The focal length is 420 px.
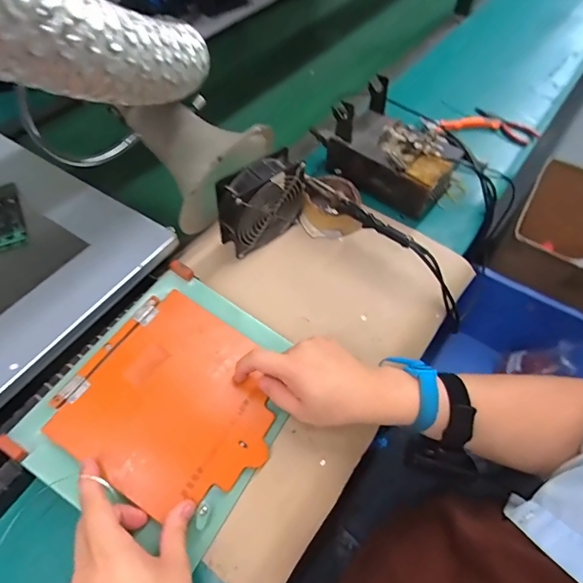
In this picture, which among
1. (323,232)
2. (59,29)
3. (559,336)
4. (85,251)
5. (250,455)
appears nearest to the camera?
(59,29)

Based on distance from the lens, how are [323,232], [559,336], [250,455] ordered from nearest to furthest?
[250,455]
[323,232]
[559,336]

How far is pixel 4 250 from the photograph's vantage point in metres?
0.52

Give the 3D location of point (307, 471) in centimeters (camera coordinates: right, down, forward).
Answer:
(1.6, 18.7, 44.5)

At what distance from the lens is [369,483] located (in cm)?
57.3

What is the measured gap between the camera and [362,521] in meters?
0.56

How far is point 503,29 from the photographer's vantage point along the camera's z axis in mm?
1017

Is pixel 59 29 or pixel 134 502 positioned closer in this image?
pixel 59 29

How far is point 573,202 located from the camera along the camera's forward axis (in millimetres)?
1364

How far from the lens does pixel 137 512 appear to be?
0.39m

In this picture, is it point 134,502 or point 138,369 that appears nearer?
point 134,502

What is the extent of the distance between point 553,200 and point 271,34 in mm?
1060

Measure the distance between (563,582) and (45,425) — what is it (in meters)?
0.42

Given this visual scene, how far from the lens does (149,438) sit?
16.68 inches

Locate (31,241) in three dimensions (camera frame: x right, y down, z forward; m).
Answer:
(-0.332, -0.064, 0.527)

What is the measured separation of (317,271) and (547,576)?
15.66 inches

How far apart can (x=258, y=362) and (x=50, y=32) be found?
0.32 meters

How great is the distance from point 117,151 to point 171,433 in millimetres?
383

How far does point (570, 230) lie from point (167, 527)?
5.103 feet

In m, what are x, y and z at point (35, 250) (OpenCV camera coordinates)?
(-0.321, -0.052, 0.518)

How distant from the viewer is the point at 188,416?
441mm

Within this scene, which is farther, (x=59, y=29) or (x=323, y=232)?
(x=323, y=232)

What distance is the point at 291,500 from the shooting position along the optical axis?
1.411 feet
